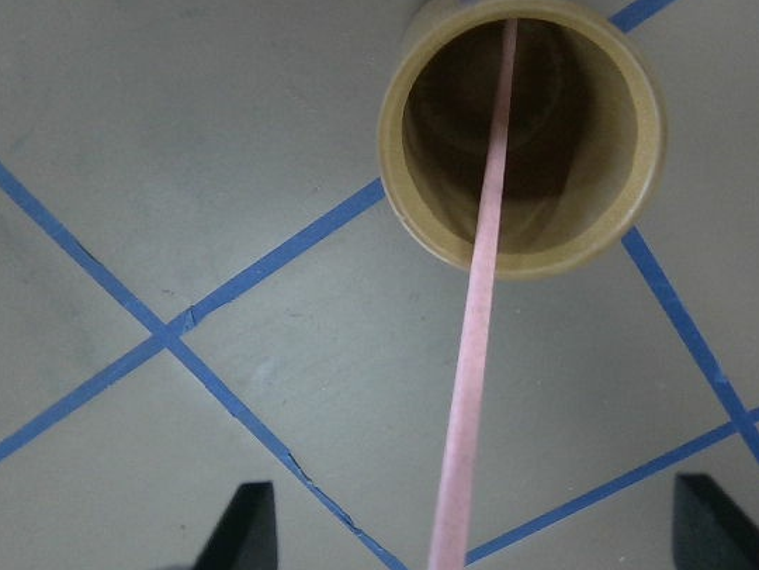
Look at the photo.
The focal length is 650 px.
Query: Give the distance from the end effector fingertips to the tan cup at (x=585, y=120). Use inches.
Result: 5.9
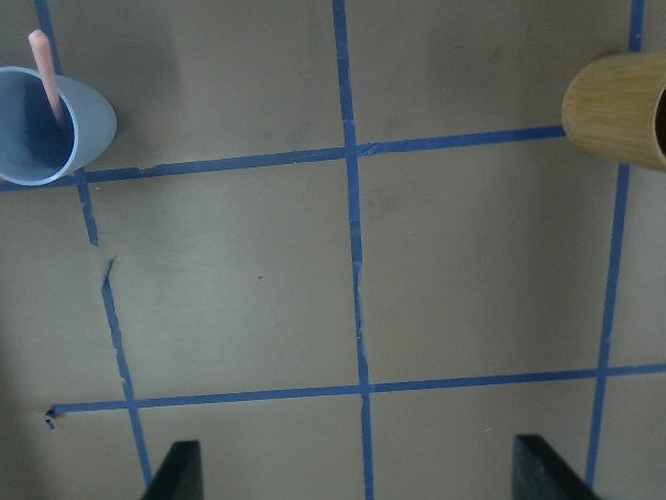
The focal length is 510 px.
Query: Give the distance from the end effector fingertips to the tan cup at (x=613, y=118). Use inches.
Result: 12.6
